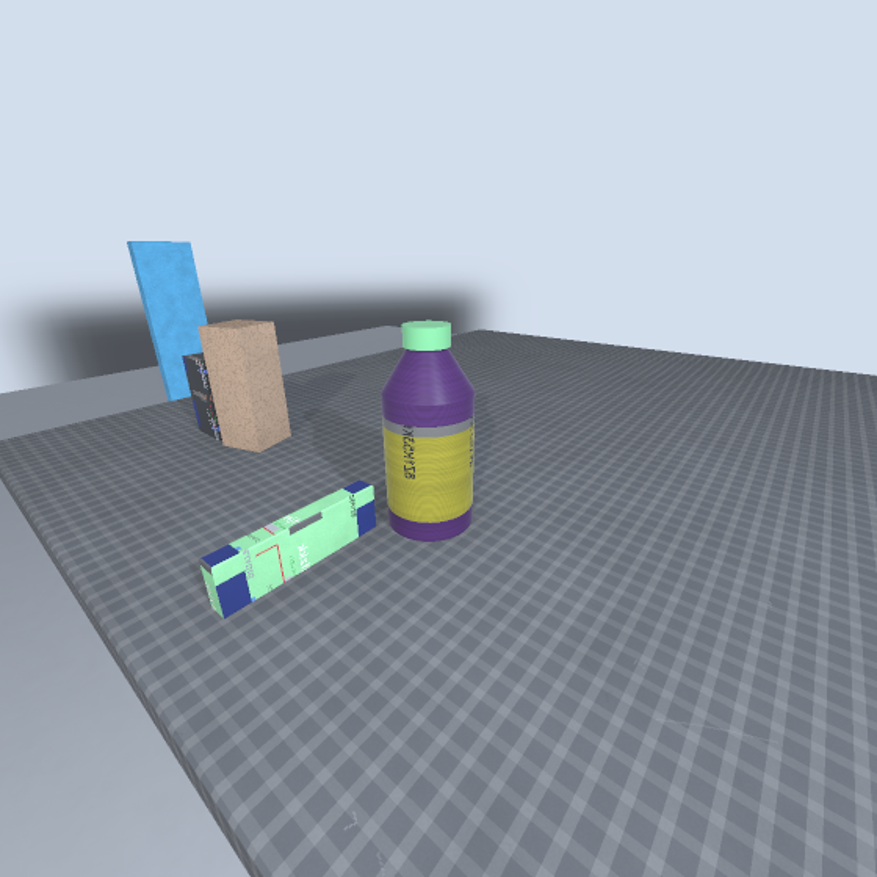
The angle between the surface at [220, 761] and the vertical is 90 degrees.
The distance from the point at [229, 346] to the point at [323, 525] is 0.213 metres.
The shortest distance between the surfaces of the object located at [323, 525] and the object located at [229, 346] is 0.166 metres.
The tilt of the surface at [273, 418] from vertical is 0 degrees.
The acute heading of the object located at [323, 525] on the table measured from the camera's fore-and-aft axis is 40 degrees.
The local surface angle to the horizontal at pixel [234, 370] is 90 degrees.
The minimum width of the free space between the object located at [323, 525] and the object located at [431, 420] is 0.010 metres.
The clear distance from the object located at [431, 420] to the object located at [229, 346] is 0.170 metres.
